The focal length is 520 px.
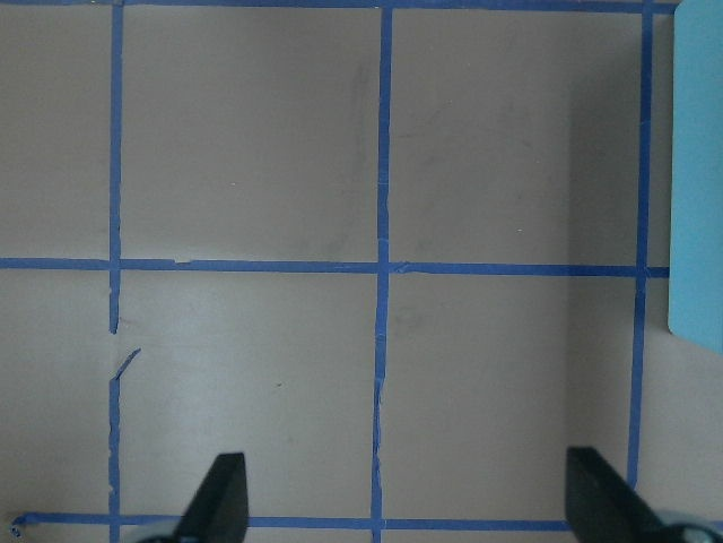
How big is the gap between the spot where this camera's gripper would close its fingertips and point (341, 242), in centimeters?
33.3

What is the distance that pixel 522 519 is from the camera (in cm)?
49.1

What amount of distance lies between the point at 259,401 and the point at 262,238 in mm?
151

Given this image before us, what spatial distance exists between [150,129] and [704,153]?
48.5cm

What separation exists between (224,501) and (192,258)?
1.261ft

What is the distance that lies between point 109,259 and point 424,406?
0.321m

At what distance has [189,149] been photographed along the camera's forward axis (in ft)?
1.558

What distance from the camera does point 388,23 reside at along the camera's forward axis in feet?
1.546

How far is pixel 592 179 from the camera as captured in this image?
0.479 metres

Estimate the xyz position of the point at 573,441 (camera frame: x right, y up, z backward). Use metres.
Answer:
(0.192, -0.163, -0.489)

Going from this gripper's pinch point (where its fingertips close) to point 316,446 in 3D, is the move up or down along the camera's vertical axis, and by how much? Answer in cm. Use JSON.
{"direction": "down", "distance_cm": 10.6}

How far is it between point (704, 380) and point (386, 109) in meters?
0.389

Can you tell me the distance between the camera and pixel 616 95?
476 mm

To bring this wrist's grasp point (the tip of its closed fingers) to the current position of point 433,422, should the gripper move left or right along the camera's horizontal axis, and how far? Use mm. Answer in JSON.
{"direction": "right", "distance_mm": 50}

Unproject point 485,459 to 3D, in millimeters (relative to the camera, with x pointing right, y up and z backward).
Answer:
(109, -180, -489)

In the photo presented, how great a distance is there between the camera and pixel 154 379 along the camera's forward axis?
0.484m

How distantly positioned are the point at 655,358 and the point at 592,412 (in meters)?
0.078

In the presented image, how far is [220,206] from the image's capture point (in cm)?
47.7

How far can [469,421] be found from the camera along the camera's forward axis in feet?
1.598

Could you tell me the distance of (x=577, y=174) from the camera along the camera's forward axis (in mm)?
479

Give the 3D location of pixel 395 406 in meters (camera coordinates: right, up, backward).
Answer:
(0.026, -0.129, -0.486)

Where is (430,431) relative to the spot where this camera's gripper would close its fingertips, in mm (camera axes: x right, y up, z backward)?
(48, -93, -328)
